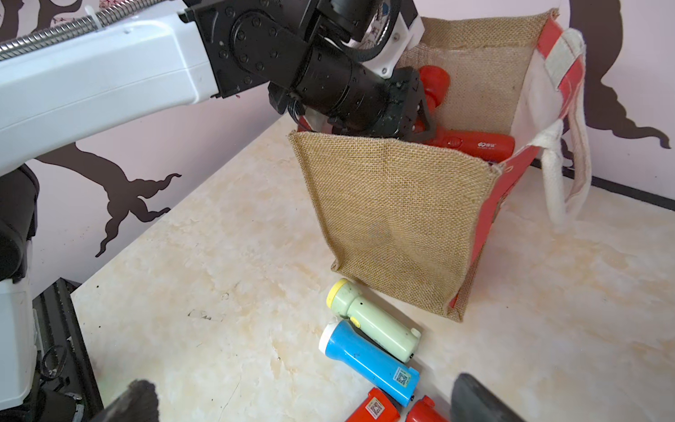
> camera to point x=351, y=139 distance pls
approximately 0.282 metres
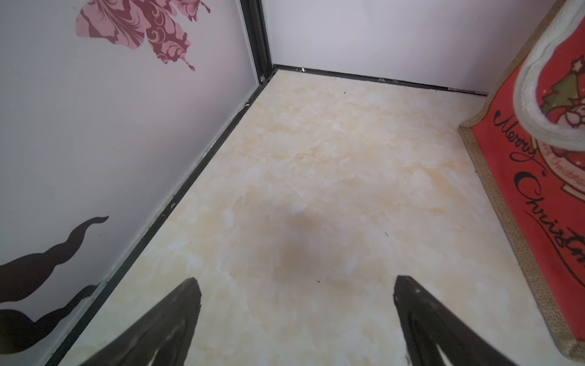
> camera to point x=471, y=209 distance pls
approximately 0.230 metres
